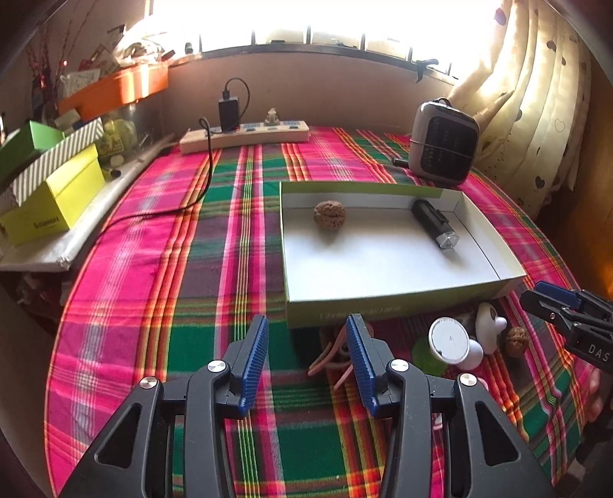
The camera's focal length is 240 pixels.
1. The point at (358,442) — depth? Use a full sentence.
The distance between the lens and the point at (358,442) is 111 mm.
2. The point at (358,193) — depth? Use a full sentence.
The distance between the lens and the point at (358,193) is 251 mm.
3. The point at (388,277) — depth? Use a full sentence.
The distance between the lens and the point at (388,277) is 198 mm.
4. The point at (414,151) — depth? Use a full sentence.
The distance between the lens and the point at (414,151) is 318 mm.
